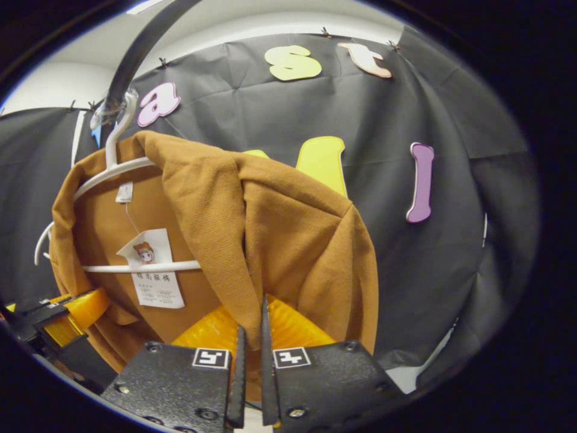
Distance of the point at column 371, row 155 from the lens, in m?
0.526 meters
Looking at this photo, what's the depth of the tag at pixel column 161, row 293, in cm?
13.1 centimeters
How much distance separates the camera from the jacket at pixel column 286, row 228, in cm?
12.6 centimeters
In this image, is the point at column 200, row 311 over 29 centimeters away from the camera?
nope
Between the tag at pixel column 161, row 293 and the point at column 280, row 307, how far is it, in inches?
4.3 inches
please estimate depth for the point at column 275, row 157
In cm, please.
52.3 centimeters
